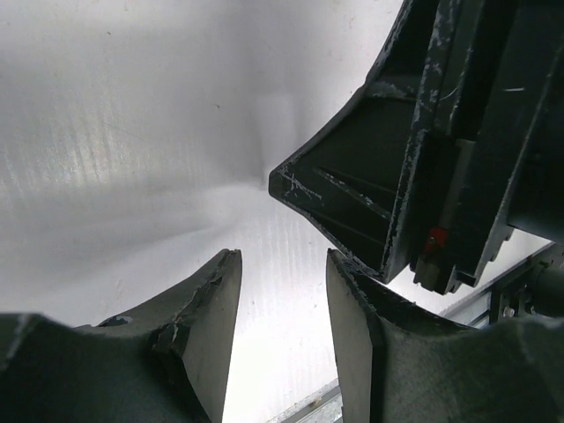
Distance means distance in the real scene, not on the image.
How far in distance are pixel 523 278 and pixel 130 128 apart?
0.45 m

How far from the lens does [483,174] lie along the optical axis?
0.09m

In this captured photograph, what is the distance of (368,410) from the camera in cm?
7.4

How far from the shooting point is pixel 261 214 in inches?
7.07

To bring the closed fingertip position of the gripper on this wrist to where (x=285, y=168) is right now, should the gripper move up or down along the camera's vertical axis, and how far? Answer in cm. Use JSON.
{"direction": "up", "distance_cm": 3.9}

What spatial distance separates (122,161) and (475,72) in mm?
124

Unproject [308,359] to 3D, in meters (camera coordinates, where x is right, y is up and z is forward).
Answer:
(0.017, -0.092, 0.220)

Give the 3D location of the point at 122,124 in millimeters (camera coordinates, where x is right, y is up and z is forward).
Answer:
(-63, 35, 135)

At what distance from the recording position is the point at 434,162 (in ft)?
0.33

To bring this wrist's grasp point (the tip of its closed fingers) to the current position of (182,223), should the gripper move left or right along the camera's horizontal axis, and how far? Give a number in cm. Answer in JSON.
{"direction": "left", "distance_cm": 4.5}

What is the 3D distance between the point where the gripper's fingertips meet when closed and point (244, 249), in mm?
34

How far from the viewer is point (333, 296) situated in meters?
0.12

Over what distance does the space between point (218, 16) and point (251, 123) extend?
48 millimetres

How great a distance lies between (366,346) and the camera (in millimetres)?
76

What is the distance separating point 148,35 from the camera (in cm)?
13.5

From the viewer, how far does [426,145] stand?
95 millimetres

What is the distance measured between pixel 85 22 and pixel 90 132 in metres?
0.04

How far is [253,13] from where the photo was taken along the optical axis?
6.24 inches

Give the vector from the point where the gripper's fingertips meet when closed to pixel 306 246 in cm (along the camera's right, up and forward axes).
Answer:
(1.4, 0.0, 5.2)

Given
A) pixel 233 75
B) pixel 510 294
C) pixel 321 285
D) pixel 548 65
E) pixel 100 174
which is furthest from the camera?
pixel 510 294

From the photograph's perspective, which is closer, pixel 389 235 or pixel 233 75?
pixel 389 235

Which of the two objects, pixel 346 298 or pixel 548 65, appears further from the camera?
pixel 346 298

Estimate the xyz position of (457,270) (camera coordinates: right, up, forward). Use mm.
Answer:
(50, -16, 97)

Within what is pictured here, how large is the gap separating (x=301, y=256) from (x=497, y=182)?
0.13m

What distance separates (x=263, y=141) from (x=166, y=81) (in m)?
0.05

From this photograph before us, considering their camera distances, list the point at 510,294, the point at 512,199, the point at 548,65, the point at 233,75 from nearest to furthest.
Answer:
1. the point at 548,65
2. the point at 512,199
3. the point at 233,75
4. the point at 510,294

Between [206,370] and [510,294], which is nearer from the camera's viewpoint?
[206,370]
